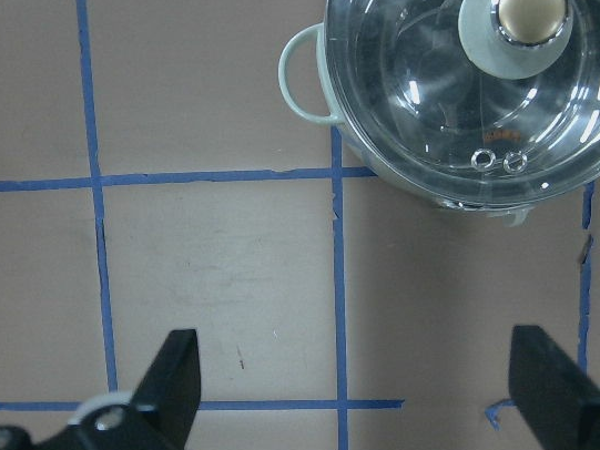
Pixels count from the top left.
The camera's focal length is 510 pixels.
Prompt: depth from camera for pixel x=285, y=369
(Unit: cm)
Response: 51.2

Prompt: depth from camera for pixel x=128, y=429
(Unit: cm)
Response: 9.2

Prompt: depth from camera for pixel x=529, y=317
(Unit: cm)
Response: 49.5

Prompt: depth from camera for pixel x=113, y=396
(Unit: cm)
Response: 52.5

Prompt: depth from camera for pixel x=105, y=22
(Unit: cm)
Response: 49.8

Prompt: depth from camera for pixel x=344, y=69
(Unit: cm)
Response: 34.7

